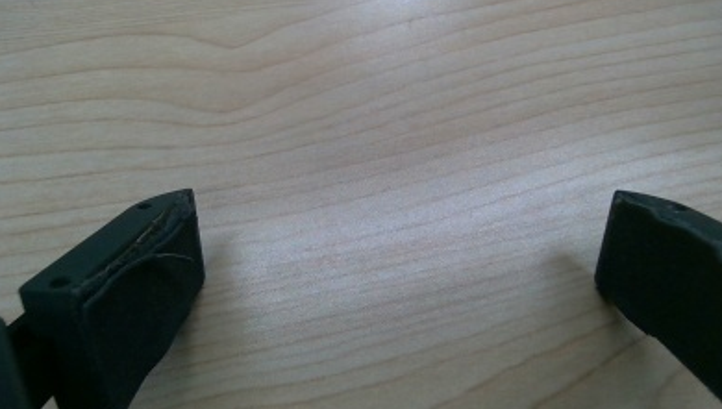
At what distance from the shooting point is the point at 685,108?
11.6 centimetres

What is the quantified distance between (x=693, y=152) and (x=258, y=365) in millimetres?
126

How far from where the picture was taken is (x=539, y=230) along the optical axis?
3.99 inches

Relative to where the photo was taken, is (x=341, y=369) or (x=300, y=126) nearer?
(x=341, y=369)

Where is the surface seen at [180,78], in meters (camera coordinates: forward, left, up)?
(0.119, 0.054, 0.038)

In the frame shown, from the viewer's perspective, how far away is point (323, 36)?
0.412 feet

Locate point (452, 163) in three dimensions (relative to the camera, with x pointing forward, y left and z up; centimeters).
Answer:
(10.8, -2.5, 1.1)

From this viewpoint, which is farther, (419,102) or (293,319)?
(419,102)

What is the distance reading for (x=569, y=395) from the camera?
3.43 inches

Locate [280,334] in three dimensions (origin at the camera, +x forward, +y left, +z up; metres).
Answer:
(0.091, 0.018, -0.029)

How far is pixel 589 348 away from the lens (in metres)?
0.091

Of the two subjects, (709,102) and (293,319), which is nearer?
(293,319)

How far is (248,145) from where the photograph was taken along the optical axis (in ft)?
0.361

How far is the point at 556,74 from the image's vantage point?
12.0 cm

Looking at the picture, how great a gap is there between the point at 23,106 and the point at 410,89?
0.370 feet

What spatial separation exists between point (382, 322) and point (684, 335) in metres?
0.055

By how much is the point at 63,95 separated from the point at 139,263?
0.275 feet

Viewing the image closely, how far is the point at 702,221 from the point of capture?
64 mm

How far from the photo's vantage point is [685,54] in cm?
12.4

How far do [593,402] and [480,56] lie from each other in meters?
0.096

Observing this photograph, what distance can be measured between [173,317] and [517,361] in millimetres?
73
